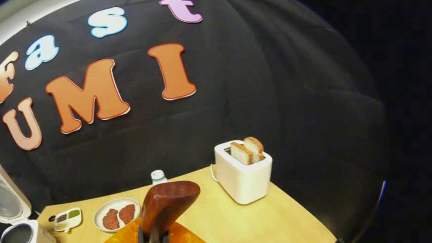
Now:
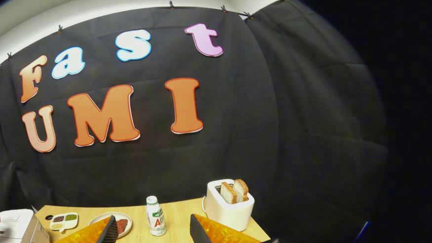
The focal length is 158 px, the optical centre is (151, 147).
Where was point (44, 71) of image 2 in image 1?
[17, 66]
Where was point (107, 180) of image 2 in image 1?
[104, 165]
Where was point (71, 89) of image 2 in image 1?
[48, 76]
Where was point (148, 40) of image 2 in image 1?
[122, 15]
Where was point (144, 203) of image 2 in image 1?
[149, 181]
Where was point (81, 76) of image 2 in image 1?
[57, 61]
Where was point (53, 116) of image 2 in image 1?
[33, 108]
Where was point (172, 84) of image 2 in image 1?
[156, 51]
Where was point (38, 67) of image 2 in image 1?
[10, 64]
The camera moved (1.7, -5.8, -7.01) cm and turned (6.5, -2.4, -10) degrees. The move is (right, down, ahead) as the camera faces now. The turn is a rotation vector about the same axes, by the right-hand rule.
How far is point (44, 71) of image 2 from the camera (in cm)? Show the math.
Match in image 1: (17, 66)
Lens distortion: too large to triangulate
Depth ≈ 66.3 cm
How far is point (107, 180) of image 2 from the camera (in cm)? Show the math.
Match in image 1: (104, 165)
Lens distortion: too large to triangulate
Depth ≈ 81.5 cm
